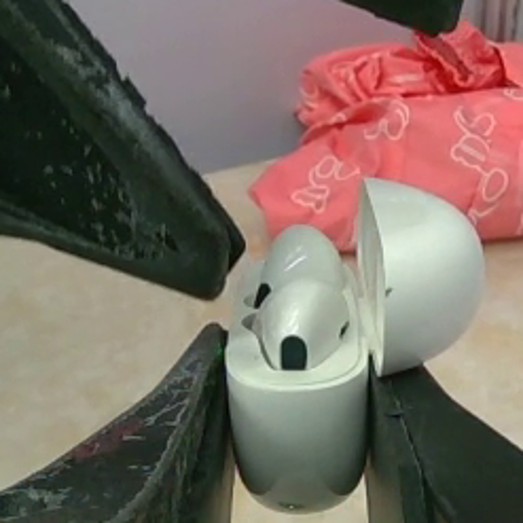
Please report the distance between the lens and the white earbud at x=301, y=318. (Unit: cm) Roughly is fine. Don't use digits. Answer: Twelve centimetres.
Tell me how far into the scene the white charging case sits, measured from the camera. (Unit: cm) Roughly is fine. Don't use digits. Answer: Eleven centimetres.
